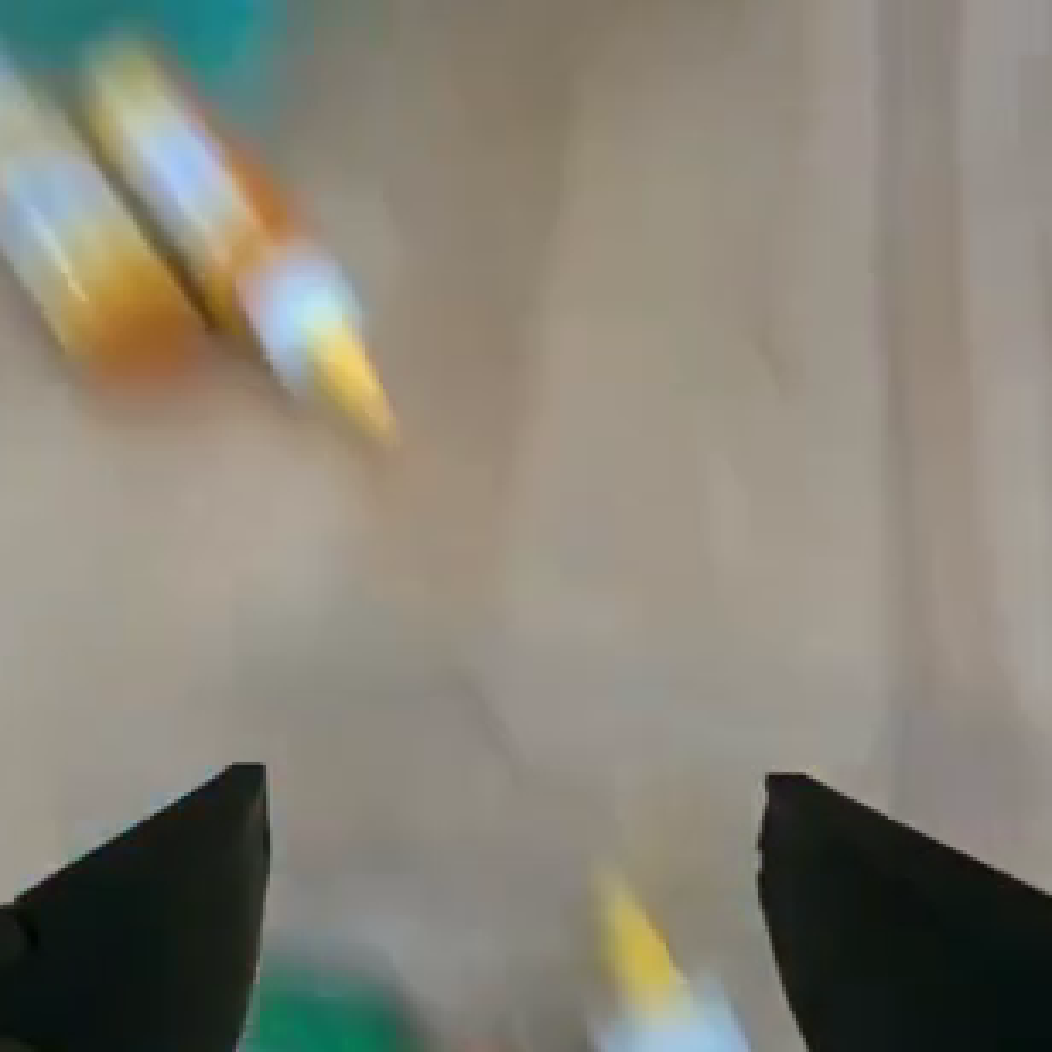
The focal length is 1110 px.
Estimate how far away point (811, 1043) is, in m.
0.094
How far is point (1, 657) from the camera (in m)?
0.266
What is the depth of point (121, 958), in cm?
6.8
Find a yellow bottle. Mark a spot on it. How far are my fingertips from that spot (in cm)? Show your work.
Where the fingertips would meet: at (509, 819), depth ≈ 11.0 cm
Yellow bottle: at (271, 285), depth ≈ 27.8 cm
Ahead = object depth - fingertip depth = 27.8 - 11.0 = 16.8 cm
Right of the fingertips ≈ -4.4 cm
Down from the fingertips ≈ -10.5 cm
Straight-line distance = √(ahead² + right² + down²) = √(16.8² + (-4.4)² + (-10.5)²) = 20.3 cm
